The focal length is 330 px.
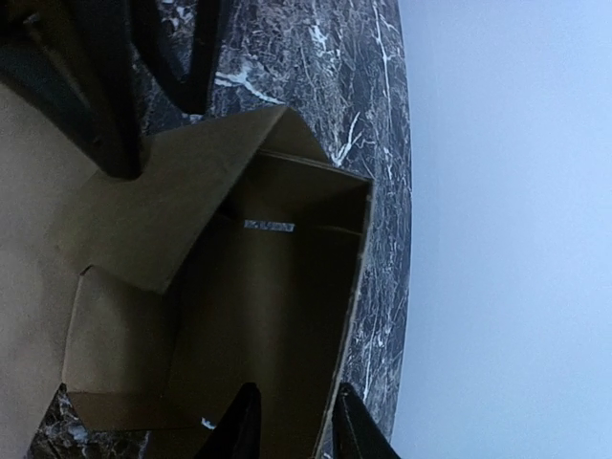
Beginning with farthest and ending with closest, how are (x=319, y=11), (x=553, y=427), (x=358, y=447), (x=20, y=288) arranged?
(x=553, y=427) > (x=319, y=11) > (x=20, y=288) > (x=358, y=447)

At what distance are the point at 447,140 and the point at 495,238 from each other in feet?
0.550

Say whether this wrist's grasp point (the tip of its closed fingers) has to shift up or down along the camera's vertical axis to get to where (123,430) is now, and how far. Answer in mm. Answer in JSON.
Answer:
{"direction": "down", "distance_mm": 62}

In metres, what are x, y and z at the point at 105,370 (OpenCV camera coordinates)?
(-0.096, 0.071, 0.135)

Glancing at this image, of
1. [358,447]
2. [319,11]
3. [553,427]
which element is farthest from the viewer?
[553,427]

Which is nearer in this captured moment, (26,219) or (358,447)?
(358,447)

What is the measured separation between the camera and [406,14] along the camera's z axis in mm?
469

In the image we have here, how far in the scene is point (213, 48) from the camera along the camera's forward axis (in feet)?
0.332

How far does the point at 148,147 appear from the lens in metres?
0.104

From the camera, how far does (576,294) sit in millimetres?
348

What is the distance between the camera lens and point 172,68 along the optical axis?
0.112m

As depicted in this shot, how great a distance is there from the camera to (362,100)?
340 mm

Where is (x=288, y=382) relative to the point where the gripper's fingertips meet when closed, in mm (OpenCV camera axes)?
(-3, 1, 13)

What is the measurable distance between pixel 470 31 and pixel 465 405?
0.620m

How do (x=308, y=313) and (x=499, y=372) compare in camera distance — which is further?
(x=499, y=372)

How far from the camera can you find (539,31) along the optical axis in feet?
1.128

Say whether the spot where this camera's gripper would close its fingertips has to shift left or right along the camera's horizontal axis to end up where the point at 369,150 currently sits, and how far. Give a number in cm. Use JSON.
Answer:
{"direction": "right", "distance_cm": 8.1}

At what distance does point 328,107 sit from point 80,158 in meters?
0.220

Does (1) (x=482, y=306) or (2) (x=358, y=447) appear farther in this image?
(1) (x=482, y=306)

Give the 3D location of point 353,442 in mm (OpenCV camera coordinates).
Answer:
(14, 51, 67)

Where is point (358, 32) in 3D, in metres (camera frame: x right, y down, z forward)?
(0.072, -0.232, 0.333)

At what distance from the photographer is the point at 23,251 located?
0.356ft

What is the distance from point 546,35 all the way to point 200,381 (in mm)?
601

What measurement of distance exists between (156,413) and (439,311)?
449 millimetres

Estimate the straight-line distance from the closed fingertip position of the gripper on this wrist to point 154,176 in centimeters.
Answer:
8.3

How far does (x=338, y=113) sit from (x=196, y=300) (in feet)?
0.736

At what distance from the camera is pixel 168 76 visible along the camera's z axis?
0.370 ft
